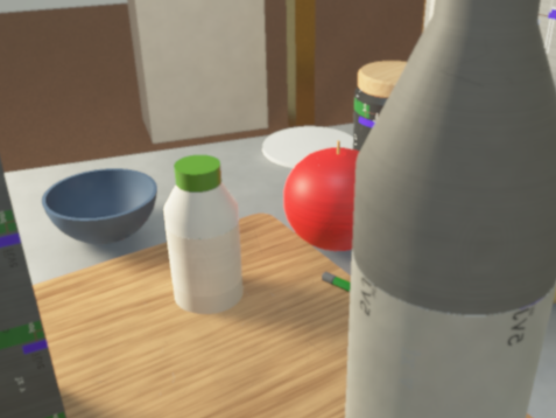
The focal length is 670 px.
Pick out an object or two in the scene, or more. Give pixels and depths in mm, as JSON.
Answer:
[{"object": "bottle", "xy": [203, 237], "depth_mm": 435}, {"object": "bowl", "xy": [100, 201], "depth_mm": 588}, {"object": "coaster", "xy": [302, 144], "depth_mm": 708}]

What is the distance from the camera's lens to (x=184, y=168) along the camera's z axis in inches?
16.95

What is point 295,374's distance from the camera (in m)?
0.410

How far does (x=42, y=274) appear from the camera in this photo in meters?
0.513

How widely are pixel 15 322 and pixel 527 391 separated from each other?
0.218 metres

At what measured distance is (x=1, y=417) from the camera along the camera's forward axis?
319 millimetres

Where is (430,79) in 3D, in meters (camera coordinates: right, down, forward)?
(0.047, -0.039, 0.205)

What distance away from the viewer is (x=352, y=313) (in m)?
0.259

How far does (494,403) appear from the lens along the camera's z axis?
0.787ft

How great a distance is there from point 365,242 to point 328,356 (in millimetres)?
207

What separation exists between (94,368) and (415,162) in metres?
0.287

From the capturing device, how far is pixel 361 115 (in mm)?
599

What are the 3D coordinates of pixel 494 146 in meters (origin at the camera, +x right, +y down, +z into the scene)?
(0.065, -0.019, 0.198)

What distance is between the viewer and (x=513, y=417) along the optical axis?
0.251 meters
